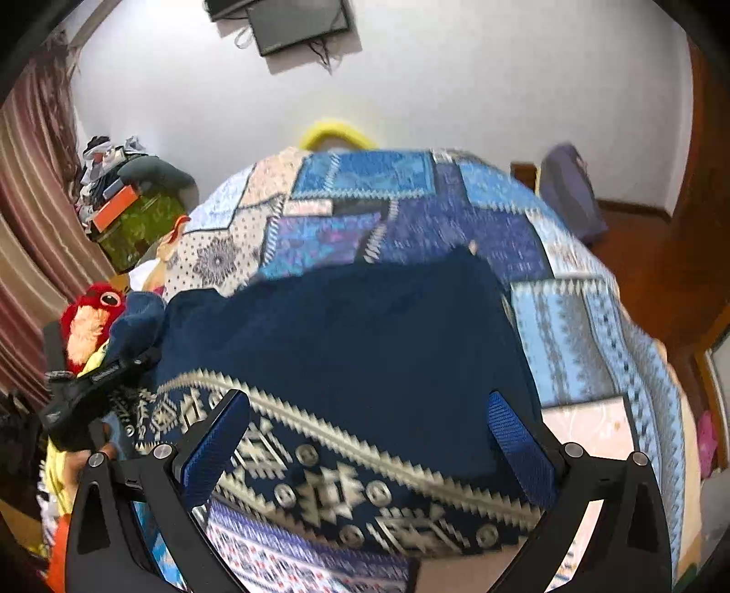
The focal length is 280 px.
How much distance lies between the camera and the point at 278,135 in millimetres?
1118

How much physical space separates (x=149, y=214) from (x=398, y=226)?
4.972ft

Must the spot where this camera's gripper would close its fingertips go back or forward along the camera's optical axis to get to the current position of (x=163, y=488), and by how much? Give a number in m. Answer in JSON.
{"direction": "back", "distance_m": 0.085}

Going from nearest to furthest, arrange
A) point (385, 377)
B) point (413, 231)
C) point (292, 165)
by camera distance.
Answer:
point (385, 377), point (413, 231), point (292, 165)

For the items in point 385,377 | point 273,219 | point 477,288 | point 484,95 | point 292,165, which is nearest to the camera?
point 385,377

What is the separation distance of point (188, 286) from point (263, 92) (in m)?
1.081

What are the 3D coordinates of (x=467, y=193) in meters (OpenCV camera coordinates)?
(0.155, -0.178, 0.388)

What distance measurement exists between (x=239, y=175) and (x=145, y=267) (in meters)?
0.437

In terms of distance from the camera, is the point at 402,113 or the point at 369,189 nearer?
the point at 369,189

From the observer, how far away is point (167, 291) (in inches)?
17.47

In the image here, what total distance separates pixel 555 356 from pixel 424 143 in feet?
3.962

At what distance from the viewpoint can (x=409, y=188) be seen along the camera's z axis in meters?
0.453

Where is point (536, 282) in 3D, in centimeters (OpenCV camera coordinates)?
(18.0, -2.8, 25.9)

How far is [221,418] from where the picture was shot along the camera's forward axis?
81 mm

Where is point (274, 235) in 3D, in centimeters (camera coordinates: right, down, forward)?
(-15.7, -12.4, 44.6)

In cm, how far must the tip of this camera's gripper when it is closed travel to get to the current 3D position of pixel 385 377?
5.1

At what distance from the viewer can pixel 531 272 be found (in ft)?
0.878

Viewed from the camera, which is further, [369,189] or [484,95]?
[484,95]

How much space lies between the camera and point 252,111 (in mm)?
1012

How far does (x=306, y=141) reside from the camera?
3.672 feet

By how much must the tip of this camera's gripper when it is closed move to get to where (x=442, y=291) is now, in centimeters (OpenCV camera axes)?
(6.0, -5.0, 9.0)

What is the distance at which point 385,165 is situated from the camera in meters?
0.489

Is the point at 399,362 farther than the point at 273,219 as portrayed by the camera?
No

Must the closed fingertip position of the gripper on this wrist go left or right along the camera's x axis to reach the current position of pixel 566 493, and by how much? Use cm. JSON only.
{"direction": "right", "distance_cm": 4.8}

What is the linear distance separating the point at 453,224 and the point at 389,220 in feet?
0.309

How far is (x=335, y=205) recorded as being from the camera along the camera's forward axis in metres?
0.452

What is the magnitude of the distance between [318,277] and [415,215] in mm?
182
